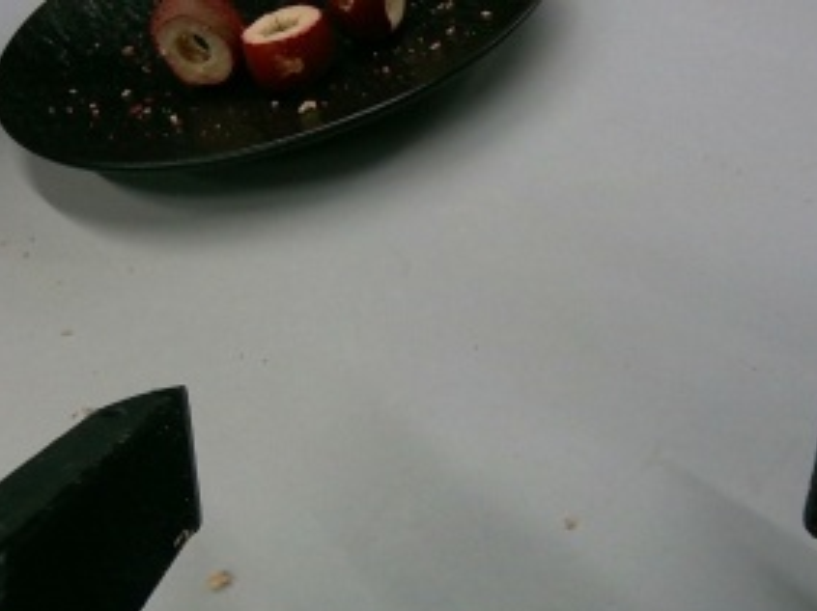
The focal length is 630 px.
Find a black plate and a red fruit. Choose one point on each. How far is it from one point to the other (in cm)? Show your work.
Black plate: at (97, 108), depth ≈ 21.2 cm
Red fruit: at (192, 41), depth ≈ 20.8 cm
Offset in the image plane ≈ 4.0 cm
Depth offset = 21.2 - 20.8 = 0.4 cm
Straight-line distance = √(offset in the image plane² + depth offset²) = √(4.0² + 0.4²) = 4.0 cm
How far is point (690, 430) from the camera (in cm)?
12.6
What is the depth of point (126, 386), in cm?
15.6
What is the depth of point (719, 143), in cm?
17.4
